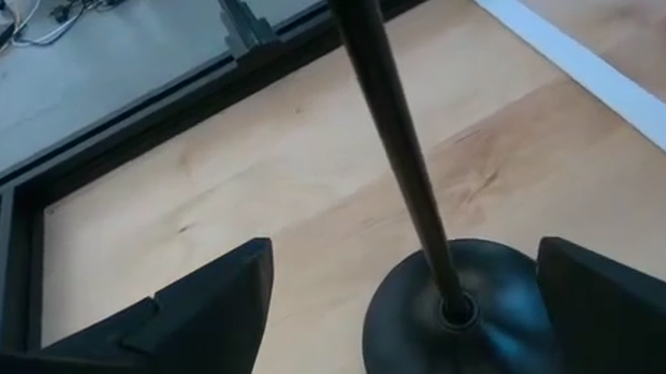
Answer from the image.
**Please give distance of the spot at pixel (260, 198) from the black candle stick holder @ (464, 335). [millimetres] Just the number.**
117

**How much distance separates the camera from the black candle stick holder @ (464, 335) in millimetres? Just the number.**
140

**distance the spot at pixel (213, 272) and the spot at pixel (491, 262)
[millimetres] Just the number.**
103

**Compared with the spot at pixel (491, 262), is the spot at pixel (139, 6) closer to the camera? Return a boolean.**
False

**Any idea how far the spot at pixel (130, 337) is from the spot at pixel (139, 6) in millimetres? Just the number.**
2570

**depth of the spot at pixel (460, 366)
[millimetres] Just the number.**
138

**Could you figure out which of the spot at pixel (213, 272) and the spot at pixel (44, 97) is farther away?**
spot at pixel (44, 97)

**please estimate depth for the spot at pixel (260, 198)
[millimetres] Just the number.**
222

